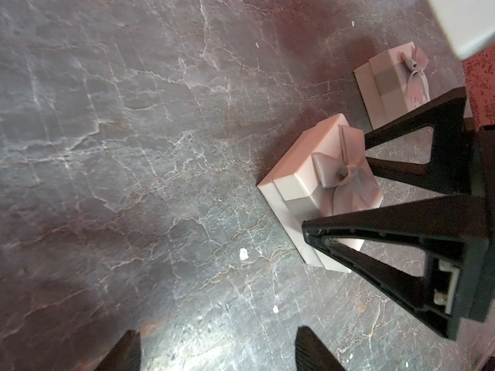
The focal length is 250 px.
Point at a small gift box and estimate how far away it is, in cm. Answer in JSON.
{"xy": [320, 181], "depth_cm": 14.9}
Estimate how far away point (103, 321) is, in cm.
11.2
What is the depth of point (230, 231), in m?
0.16
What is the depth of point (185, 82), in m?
0.15
